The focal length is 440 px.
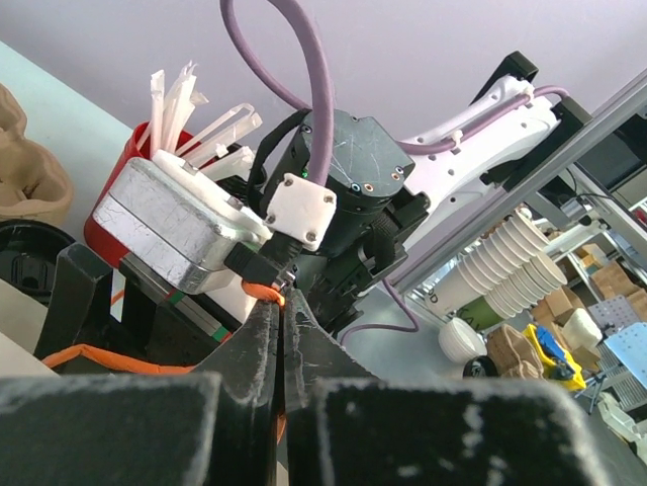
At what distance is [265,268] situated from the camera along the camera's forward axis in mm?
152

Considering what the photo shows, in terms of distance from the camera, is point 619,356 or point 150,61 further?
point 619,356

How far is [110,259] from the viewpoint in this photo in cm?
49.4

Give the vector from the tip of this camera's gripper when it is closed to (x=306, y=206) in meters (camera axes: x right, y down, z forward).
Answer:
(0.007, -0.032, 0.017)

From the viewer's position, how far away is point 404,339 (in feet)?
2.71

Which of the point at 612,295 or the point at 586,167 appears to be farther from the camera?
the point at 612,295

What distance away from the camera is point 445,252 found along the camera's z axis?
0.88 meters

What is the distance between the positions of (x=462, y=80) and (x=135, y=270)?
675mm

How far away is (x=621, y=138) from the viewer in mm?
855

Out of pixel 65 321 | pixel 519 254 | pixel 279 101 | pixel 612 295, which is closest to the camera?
pixel 65 321

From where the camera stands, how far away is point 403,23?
2.203ft

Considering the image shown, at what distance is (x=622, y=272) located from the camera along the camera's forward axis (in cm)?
406.7

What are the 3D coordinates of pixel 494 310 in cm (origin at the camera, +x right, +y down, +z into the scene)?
(36.2, 14.3, 95.5)

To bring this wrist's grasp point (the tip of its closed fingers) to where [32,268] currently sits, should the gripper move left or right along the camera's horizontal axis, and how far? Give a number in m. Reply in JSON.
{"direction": "left", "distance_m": 0.248}

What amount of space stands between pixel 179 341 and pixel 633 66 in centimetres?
80.9

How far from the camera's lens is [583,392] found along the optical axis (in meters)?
3.53

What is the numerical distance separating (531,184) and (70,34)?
0.82 metres

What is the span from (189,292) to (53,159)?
0.39m

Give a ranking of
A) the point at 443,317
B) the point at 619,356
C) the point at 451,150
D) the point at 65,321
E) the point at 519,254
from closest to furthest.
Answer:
1. the point at 65,321
2. the point at 451,150
3. the point at 519,254
4. the point at 443,317
5. the point at 619,356

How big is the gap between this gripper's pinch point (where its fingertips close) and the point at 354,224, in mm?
77

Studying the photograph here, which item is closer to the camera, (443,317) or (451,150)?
(451,150)

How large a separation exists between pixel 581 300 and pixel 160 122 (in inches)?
176.15

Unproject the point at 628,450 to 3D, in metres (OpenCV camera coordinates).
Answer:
(2.163, 1.476, 3.258)

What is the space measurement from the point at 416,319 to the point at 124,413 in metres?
0.91

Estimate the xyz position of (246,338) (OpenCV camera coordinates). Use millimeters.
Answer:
(-17, 21, 96)

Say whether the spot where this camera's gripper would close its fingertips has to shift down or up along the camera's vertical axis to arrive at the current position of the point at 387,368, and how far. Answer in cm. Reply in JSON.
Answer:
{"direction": "down", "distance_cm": 19.0}

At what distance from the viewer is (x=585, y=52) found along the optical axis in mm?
692
